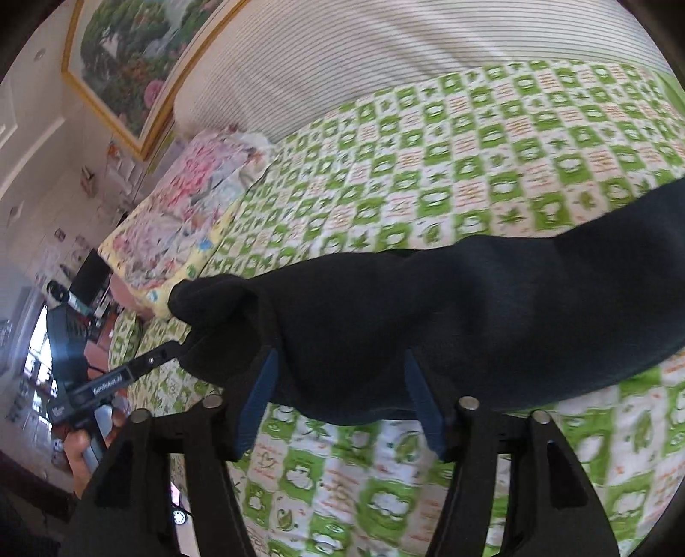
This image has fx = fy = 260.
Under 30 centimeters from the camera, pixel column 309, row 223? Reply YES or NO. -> NO
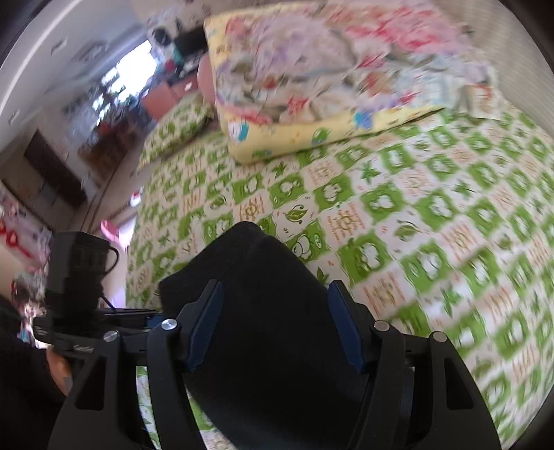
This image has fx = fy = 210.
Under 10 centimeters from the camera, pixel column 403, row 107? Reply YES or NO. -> NO
